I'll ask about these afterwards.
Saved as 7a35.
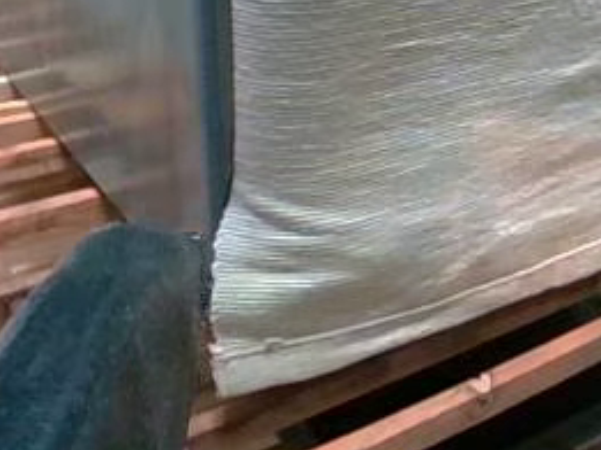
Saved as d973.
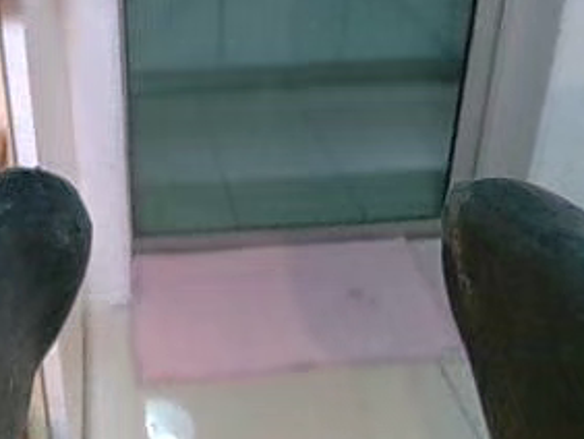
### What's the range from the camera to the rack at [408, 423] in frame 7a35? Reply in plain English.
About 29.4 cm from the camera.

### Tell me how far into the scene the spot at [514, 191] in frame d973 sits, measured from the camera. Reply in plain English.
Looks like 9.8 cm.

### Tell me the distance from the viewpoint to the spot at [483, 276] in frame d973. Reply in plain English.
I'd say 9.6 cm.

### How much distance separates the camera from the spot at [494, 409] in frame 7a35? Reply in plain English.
I'd say 31.6 cm.

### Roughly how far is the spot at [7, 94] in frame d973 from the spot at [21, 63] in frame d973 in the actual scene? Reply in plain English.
Just about 3.1 cm.

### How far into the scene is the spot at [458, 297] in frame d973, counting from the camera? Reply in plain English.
Somewhere near 10.6 cm.

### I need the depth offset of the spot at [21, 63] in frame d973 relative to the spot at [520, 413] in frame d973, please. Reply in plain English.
About 55.1 cm further away.

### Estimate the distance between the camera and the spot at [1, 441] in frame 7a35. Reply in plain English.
The depth is 6.3 cm.

